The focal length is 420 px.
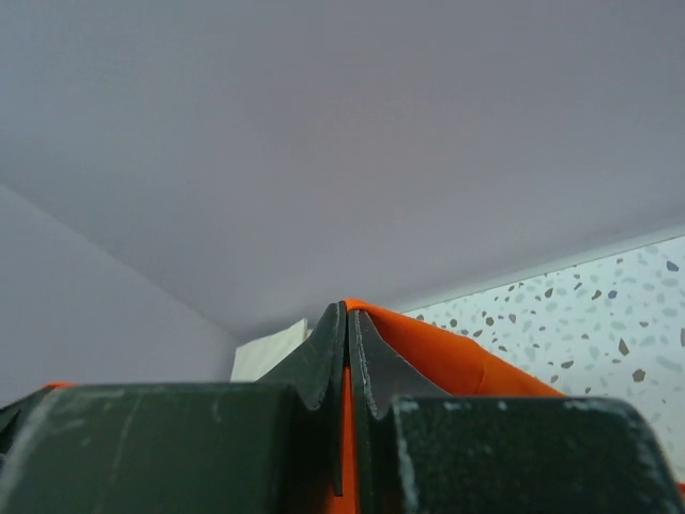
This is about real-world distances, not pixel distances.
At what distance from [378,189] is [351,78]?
0.186 metres

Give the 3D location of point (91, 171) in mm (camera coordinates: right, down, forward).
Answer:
(-448, -158, 719)

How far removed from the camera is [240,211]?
75.1 centimetres

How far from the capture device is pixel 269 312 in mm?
1012

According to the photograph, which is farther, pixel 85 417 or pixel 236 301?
pixel 236 301

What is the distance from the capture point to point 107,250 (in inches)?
35.33

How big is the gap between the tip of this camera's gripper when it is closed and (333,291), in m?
0.765

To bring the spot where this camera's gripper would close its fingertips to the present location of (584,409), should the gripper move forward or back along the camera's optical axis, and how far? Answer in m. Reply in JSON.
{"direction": "back", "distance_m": 0.117}

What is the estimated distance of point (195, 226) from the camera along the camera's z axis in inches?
31.44

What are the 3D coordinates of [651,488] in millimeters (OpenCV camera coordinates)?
(21, 16, 29)

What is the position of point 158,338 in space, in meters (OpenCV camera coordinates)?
(-0.441, 0.173, 0.961)

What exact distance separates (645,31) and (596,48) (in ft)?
0.157

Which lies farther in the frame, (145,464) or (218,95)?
(218,95)

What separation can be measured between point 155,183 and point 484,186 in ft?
1.799

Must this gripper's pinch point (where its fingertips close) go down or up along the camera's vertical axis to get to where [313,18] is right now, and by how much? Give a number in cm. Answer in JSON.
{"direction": "up", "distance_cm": 30.4}

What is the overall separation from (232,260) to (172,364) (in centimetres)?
31.1

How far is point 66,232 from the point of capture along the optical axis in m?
0.854

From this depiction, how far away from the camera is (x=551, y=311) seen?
69.4 cm

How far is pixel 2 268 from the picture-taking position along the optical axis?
2.449 ft

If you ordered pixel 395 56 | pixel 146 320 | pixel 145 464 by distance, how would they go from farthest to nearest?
pixel 146 320 → pixel 395 56 → pixel 145 464

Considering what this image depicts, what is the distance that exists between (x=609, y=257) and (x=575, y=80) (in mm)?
317

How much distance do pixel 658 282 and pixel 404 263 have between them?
40.6 cm

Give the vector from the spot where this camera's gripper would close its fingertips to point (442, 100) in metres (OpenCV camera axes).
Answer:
(0.121, -0.231, 0.398)

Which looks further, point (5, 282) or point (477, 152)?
point (5, 282)

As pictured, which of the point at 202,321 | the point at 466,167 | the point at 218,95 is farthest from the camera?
the point at 202,321

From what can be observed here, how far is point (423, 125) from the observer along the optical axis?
58.0 cm

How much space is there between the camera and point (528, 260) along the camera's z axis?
76.3cm
